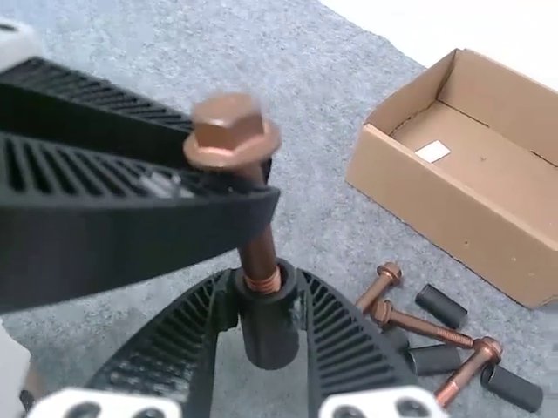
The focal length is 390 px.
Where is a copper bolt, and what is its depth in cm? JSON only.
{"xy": [384, 313], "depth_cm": 28.5}
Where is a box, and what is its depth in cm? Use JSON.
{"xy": [483, 200], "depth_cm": 28.0}
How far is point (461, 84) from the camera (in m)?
0.421
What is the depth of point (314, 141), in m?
0.401
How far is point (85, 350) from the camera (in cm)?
26.5
